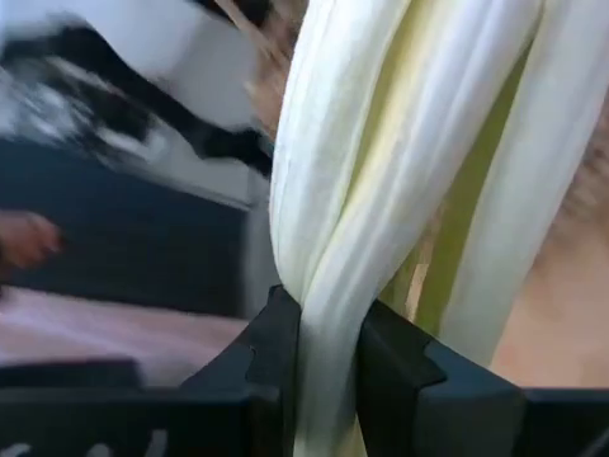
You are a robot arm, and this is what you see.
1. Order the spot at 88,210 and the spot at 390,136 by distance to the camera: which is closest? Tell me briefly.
The spot at 390,136 is closest.
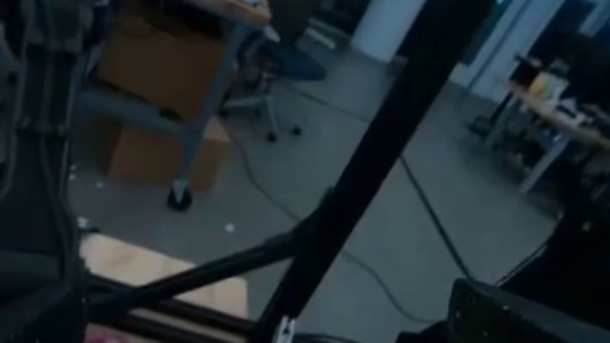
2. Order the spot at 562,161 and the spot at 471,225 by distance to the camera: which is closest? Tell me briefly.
The spot at 471,225 is closest.
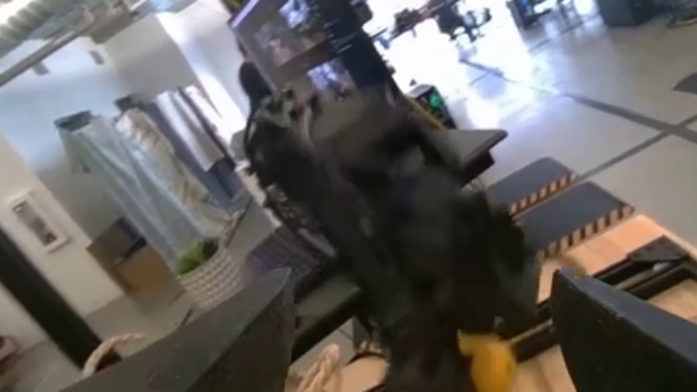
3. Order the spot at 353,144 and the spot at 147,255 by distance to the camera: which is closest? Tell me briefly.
The spot at 353,144 is closest.
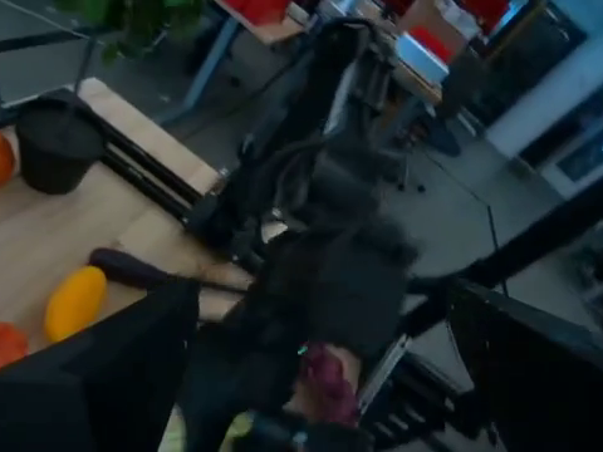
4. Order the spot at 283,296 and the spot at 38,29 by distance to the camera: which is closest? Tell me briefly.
The spot at 283,296 is closest.
